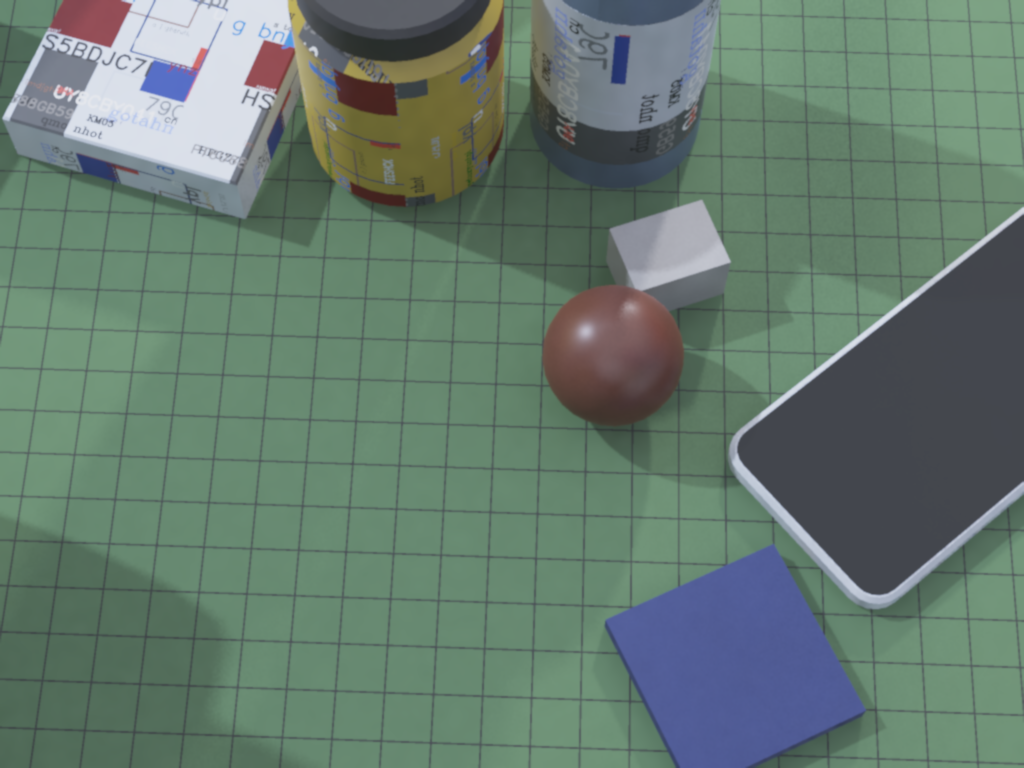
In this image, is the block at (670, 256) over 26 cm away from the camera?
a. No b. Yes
b
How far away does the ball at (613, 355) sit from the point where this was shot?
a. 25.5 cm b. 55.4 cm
b
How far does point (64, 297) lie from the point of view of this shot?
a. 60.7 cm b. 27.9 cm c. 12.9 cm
a
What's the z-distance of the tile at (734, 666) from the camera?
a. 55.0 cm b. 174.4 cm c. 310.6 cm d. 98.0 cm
a
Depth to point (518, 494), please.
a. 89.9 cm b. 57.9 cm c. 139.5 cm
b
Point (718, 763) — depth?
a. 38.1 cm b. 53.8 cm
b
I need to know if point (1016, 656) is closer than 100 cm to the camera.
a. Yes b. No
a
